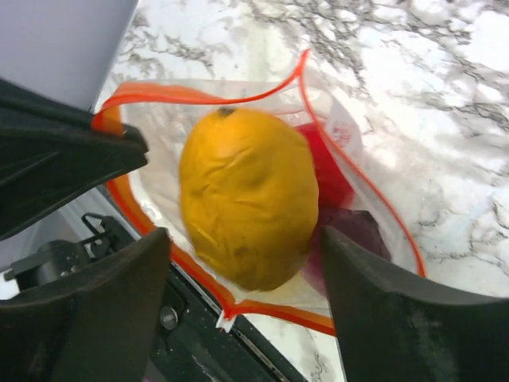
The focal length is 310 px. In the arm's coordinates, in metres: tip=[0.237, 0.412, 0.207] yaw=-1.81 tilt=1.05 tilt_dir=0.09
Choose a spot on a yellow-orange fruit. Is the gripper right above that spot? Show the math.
Yellow-orange fruit: pixel (246, 199)
Going straight down, the gripper lands at: (243, 233)
Gap right in the picture ≈ 0.016 m
Gap up in the picture ≈ 0.014 m
Picture right, in the arm's axes = (cos(yaw), sin(yaw)) = (cos(-1.81), sin(-1.81)) = (-0.237, -0.972)
Picture up, in the arm's axes = (-sin(yaw), cos(yaw)) = (0.972, -0.237)
Move = gap right · picture right + gap up · picture up = 0.016 · (-0.237, -0.972) + 0.014 · (0.972, -0.237) = (0.010, -0.019) m
New position = tip + move = (0.237, 0.412) + (0.010, -0.019) = (0.247, 0.393) m
Length of the move = √(0.010² + (-0.019)²) = 0.021 m
Lined up (within 0.02 m)? 0.021 ≥ 0.02, so no
